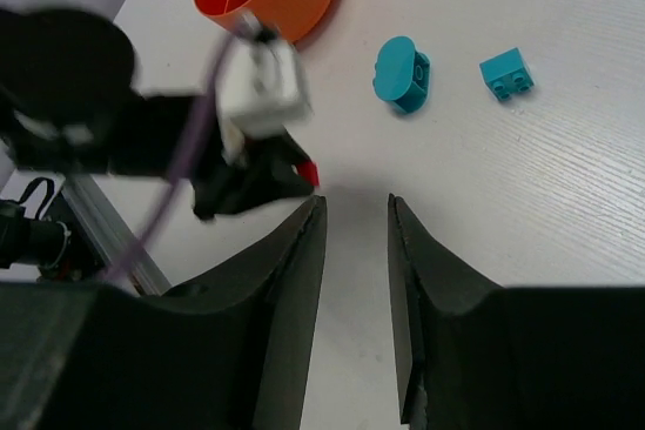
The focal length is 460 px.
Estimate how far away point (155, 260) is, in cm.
55.5
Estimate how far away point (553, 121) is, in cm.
35.1
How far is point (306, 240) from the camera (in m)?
0.107
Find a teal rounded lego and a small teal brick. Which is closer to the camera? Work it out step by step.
Teal rounded lego: at (403, 68), depth ≈ 40.2 cm
Small teal brick: at (505, 72), depth ≈ 35.0 cm
Compare the depths: 35.0 < 40.2
Closer to the camera: small teal brick
